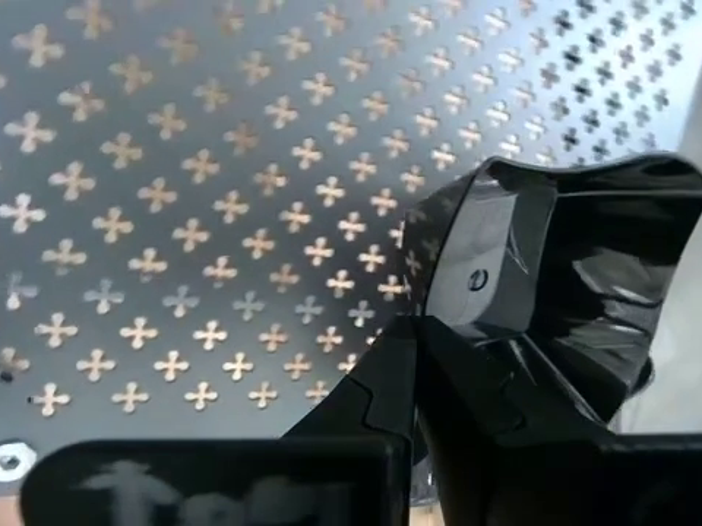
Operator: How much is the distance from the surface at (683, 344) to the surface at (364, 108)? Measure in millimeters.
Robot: Approximately 2309 mm.
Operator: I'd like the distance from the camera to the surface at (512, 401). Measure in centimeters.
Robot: About 6.6 cm.
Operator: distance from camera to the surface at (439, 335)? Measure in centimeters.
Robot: Approximately 9.3 cm.
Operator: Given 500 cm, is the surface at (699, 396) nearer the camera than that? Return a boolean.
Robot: True
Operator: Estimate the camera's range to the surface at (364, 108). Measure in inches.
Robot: It's about 5.4 in away.
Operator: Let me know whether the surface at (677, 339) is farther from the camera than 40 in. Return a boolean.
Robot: True
